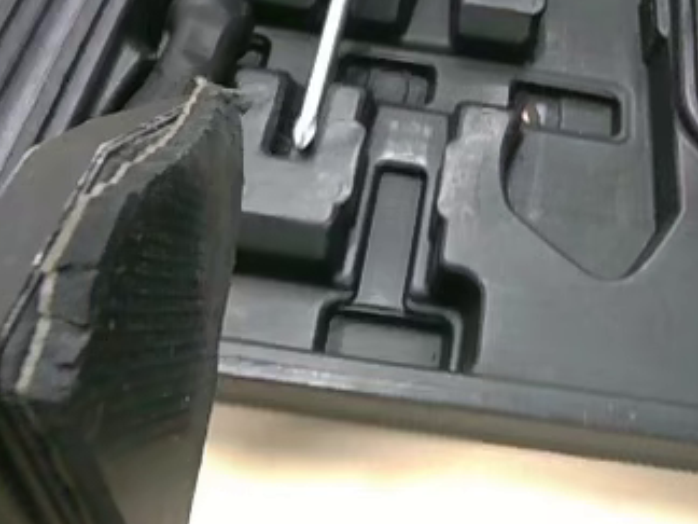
quick q: the surface at [464, 46] farther from cam than the surface at [145, 255]? Yes.
Estimate depth: the surface at [102, 184]. The surface at [102, 184] lies at roughly 7.1 centimetres from the camera.
What is the depth value of the surface at [692, 285]? The photo places the surface at [692, 285] at a depth of 17.8 centimetres.
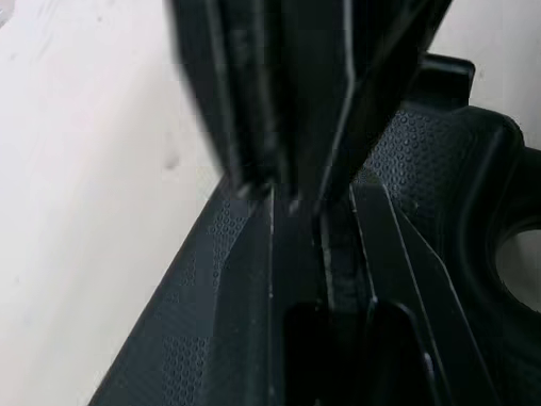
quick q: the surface at [416, 241] farther from cam than the surface at [388, 161]? No.
Estimate depth: the surface at [178, 271]. The surface at [178, 271] lies at roughly 12.0 centimetres from the camera.
What is the depth value of the surface at [443, 182]? The photo places the surface at [443, 182] at a depth of 9.4 centimetres.
